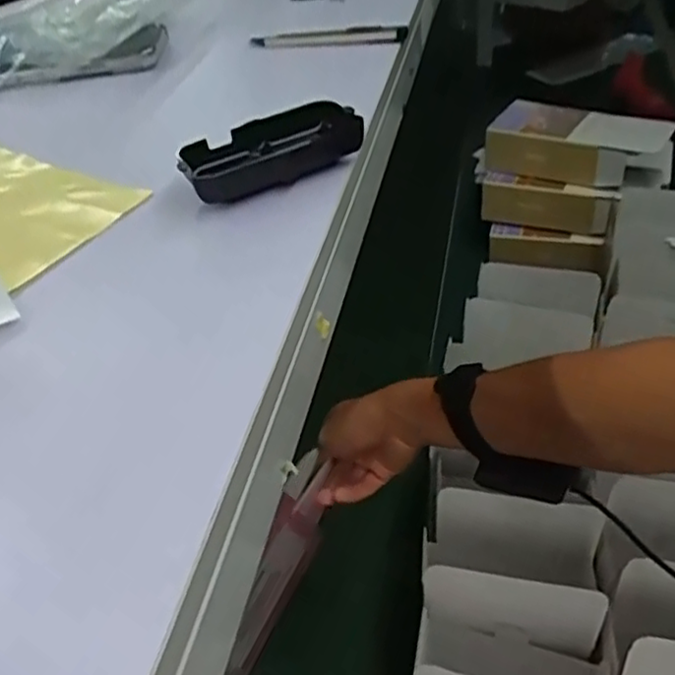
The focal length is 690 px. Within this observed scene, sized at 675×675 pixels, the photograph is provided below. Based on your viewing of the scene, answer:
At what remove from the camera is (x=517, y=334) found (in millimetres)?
670

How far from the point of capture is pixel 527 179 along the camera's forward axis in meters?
0.980

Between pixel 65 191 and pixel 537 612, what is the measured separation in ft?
1.370

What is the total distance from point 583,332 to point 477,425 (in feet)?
0.783

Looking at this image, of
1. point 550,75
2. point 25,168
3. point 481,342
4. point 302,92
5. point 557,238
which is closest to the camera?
point 25,168

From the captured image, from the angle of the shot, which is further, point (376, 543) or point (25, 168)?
point (376, 543)

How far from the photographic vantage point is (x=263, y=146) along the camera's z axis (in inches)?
17.15

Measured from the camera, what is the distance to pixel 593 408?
38.2 cm

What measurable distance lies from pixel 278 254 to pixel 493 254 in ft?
2.377

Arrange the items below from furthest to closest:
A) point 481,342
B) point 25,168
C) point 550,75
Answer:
point 550,75, point 481,342, point 25,168

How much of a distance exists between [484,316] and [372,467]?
0.645 feet

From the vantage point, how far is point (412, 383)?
0.507 metres

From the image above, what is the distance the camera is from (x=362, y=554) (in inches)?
26.66

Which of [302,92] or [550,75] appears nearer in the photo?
[302,92]

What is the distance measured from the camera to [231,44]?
625mm

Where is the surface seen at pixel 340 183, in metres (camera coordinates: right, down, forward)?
(0.002, -0.094, 0.420)

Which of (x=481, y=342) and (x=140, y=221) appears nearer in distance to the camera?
(x=140, y=221)

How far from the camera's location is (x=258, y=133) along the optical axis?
1.429 ft

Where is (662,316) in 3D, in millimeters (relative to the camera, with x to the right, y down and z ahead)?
(296, -19, 627)

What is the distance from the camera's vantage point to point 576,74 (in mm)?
1487

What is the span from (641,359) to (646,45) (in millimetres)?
1577

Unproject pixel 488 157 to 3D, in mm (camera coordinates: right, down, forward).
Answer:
(224, -266, 1021)

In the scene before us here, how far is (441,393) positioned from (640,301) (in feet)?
0.883
